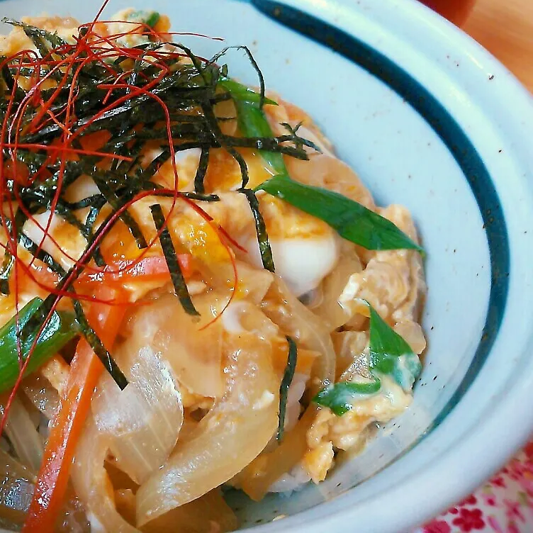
Prompt: Checking: how far is the carrot strip at pixel (30, 278) from the sliced onion at pixel (220, 431) (cm)?
Response: approximately 5.2 centimetres

Prompt: Teleop here, how wide is the sliced onion at pixel (220, 431) so I can set the jaws (cm)?
Response: approximately 1.3 centimetres

Prompt: The carrot strip at pixel (30, 278) is how far from the camera (cm)?
Response: approximately 21.0 centimetres

